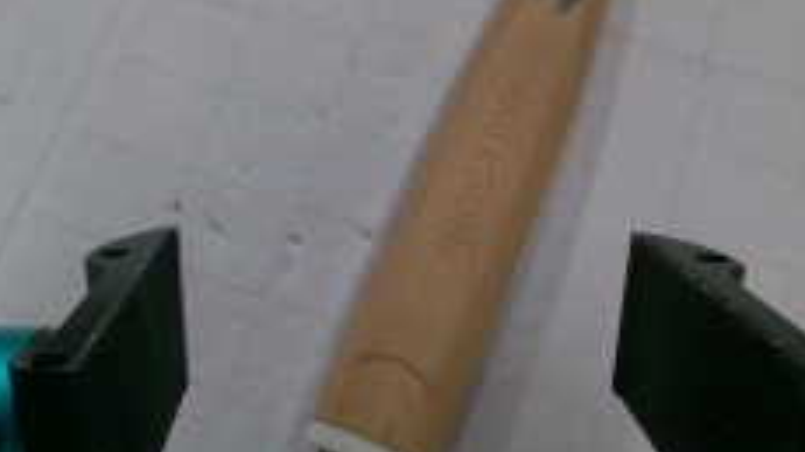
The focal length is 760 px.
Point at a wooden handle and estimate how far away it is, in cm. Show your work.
Pixel: (414, 338)
Edge pixels: (420, 156), (536, 205)
Size in pixels = sqrt((536 - 420)**2 + (205 - 156)**2) = 126 px
True size ~ 2.3 cm
Distance from the camera = focal length * true size / size in pixels = 760 * 2.3 / 126 = 13.9 cm
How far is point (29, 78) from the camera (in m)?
0.166
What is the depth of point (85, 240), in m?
0.154
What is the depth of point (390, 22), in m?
0.167
